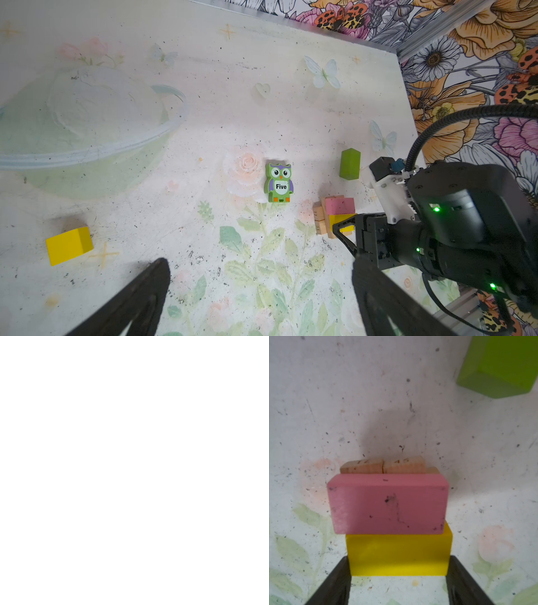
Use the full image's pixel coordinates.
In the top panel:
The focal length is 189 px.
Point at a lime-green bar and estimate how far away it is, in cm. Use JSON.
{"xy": [349, 164], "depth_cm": 42.1}
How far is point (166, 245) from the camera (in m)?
0.286
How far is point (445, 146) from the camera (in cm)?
59.3
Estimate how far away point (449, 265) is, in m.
0.202
